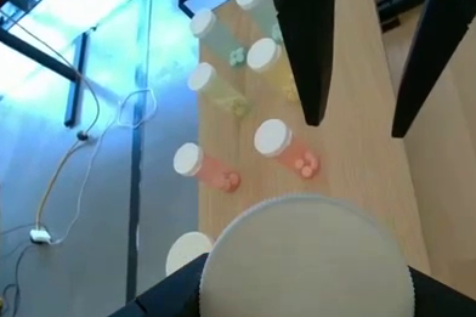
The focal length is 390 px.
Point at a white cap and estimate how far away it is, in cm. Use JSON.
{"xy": [190, 154], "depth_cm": 32.2}
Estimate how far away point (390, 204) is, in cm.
28.4
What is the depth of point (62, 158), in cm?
243.0
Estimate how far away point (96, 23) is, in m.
2.702
